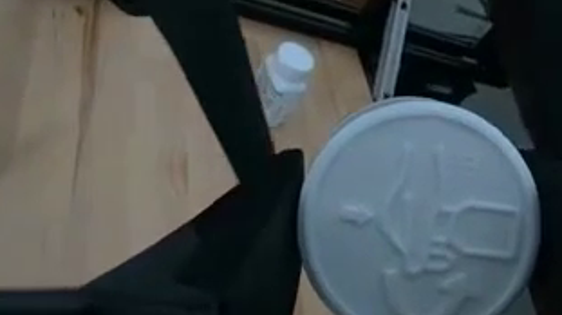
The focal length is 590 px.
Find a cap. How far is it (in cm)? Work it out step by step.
Location: (420, 196)
Opposite edges: (299, 222), (539, 222)
Size in pixels = 539 - 299 = 240 px
Real size: about 3.7 cm
Distance from the camera = focal length * real size / size in pixels = 590 * 3.7 / 240 = 9.1 cm
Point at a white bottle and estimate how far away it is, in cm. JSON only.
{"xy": [288, 66], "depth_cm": 57.0}
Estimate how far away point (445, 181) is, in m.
0.091
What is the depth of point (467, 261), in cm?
9.0
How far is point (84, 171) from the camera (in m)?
0.474
